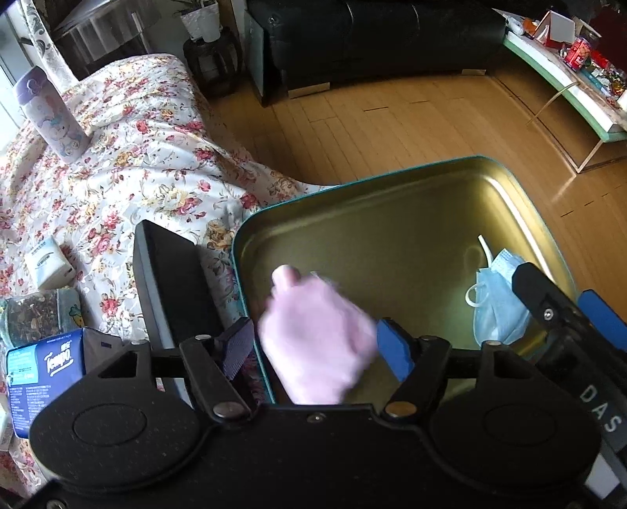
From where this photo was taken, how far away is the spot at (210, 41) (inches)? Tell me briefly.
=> 28.8 inches or so.
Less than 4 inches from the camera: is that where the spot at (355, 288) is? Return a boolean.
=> false
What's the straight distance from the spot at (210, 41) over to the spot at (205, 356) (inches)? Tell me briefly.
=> Approximately 40.7 inches.
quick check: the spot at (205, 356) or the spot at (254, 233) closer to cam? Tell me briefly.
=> It's the spot at (205, 356).
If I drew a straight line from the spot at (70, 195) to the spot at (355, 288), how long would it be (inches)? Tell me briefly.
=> Best guess: 15.5 inches.
